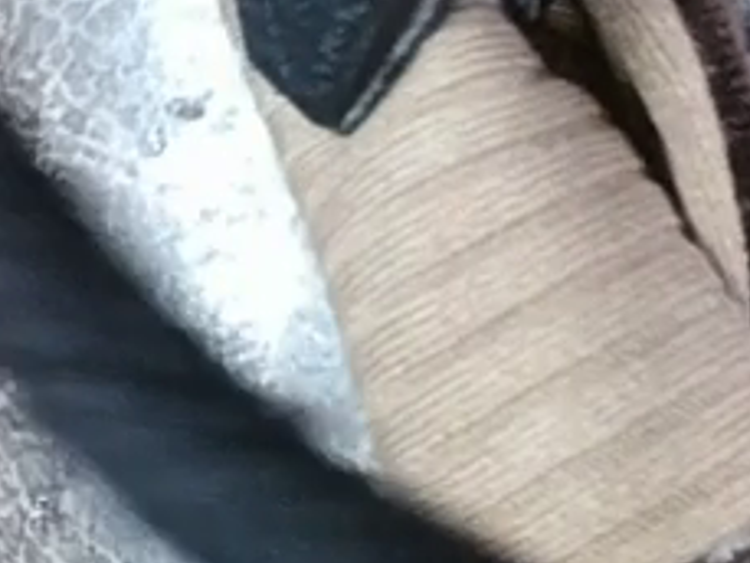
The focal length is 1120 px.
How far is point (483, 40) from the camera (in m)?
0.10
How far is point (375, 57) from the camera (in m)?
0.09
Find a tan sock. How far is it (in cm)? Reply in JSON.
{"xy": [568, 384], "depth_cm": 9.6}
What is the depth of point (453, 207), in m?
0.10
